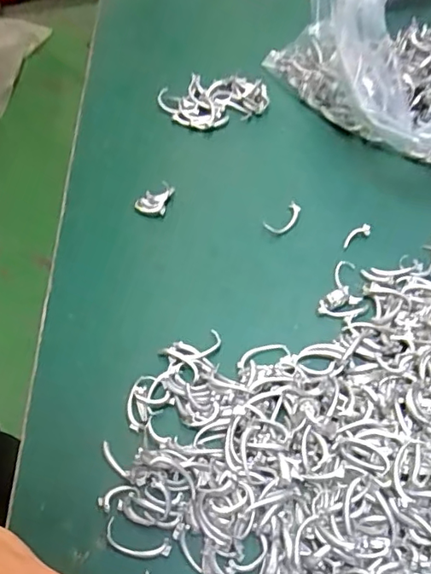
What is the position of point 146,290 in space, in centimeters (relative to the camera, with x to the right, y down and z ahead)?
(-4.3, 0.4, 34.0)

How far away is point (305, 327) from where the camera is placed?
332 millimetres

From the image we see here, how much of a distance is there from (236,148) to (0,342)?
977mm

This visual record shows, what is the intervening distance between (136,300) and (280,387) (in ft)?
0.331

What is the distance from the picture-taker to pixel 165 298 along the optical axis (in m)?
0.337

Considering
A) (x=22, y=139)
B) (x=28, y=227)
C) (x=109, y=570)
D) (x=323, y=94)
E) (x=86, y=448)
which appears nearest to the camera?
(x=109, y=570)

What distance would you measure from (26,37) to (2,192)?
0.553m

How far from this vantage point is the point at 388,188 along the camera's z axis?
0.401 meters

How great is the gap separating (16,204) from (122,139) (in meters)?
0.950

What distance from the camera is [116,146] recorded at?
0.413m

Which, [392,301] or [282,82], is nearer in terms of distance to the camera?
[392,301]

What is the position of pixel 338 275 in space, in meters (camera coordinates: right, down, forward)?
(0.074, -0.004, 0.359)

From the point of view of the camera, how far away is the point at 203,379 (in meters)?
0.302

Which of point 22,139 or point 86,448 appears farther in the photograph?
point 22,139

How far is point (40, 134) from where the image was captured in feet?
4.535

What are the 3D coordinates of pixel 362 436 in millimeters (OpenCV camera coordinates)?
(73, 76, 279)

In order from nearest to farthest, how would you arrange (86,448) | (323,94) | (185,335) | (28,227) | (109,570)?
(109,570) < (86,448) < (185,335) < (323,94) < (28,227)

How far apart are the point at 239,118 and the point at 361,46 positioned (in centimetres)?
9.5

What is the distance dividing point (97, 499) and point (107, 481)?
0.010 meters

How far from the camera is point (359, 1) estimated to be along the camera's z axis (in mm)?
380

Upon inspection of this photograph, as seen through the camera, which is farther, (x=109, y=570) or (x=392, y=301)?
(x=392, y=301)

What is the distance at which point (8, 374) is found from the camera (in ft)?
4.022

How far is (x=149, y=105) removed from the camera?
442 mm
